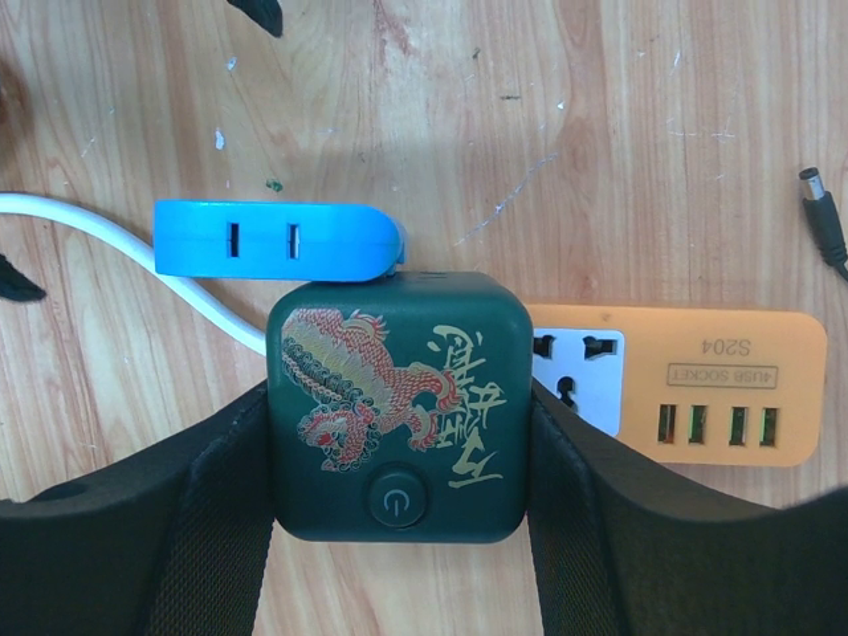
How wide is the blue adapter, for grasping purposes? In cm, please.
1.6 cm.
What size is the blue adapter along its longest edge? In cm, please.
5.3 cm.
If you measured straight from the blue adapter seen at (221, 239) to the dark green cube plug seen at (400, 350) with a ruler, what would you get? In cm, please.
4.4 cm.
